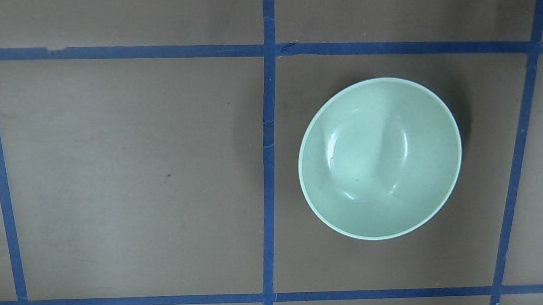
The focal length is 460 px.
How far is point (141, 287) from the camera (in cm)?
46.6
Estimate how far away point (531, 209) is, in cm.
45.9
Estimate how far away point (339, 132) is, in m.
0.422
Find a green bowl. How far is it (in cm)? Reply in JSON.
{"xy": [380, 153], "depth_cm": 43.0}
